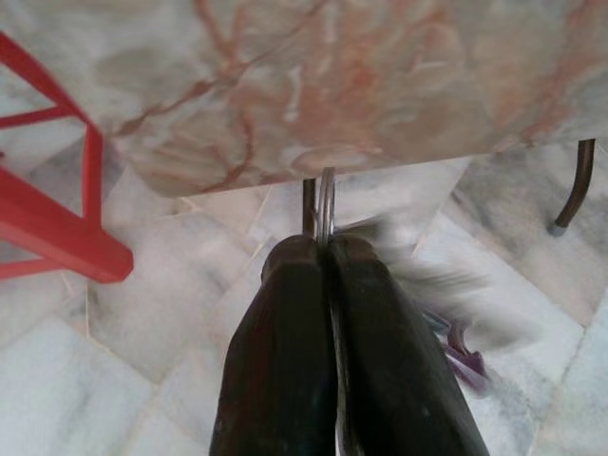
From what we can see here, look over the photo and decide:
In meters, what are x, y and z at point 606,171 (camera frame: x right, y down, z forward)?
(0.613, -0.105, 0.776)

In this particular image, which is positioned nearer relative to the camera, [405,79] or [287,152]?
[405,79]

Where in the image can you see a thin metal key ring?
[325,203]

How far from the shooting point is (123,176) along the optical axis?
2.745 feet

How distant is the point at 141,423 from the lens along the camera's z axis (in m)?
0.65

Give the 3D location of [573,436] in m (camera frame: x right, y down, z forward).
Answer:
(0.432, 0.342, 0.616)

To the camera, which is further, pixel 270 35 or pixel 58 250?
pixel 58 250

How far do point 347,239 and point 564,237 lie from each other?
809 mm

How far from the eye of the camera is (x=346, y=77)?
0.35 meters

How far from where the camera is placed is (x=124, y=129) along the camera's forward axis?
38.1 cm

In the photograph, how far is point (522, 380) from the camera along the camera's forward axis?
645 millimetres

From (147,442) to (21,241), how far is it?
377 mm

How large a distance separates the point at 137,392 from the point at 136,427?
55 mm

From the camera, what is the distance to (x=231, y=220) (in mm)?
774

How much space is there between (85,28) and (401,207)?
61.7 centimetres

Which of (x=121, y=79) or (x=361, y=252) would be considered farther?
(x=121, y=79)

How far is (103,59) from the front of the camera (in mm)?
300

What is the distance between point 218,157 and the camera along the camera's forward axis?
0.45 metres
